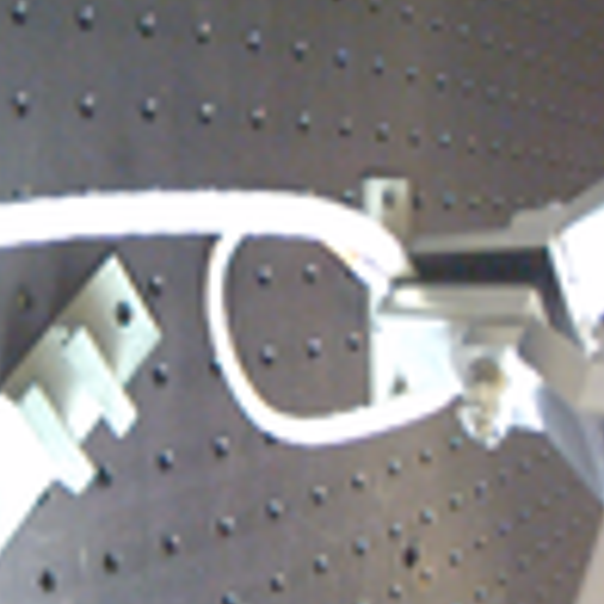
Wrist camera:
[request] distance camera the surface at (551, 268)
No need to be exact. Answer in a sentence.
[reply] The surface at (551, 268) appears at a camera distance of 12 cm.
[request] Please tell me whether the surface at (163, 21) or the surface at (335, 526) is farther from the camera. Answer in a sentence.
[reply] Of the two, the surface at (163, 21) and the surface at (335, 526), the farther is the surface at (335, 526).
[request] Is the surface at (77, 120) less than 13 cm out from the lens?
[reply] No
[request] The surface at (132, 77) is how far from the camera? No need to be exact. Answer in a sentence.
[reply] The camera is separated from the surface at (132, 77) by 23 cm.
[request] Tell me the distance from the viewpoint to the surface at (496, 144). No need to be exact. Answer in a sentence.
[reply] The z-distance from the camera to the surface at (496, 144) is 39 cm.
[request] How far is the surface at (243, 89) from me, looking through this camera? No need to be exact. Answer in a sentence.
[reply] Seen from the camera, the surface at (243, 89) lies at a depth of 26 cm.
